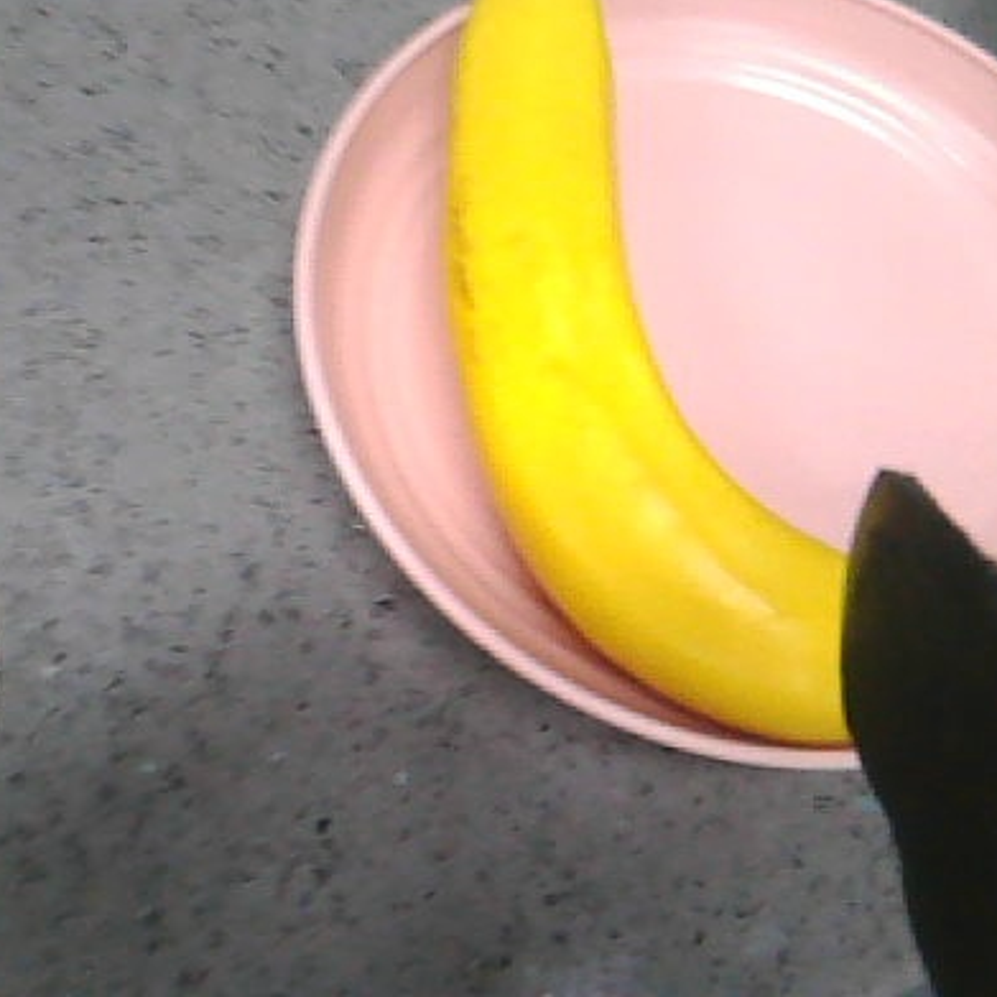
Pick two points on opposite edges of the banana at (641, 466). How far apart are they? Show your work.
Actual size ~ 15.3 cm
Edges: (459, 44), (758, 734)
Apparent size = sqrt((758 - 459)**2 + (734 - 44)**2) = 752 px
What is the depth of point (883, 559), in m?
0.098
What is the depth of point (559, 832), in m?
0.235
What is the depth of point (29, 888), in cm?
22.1
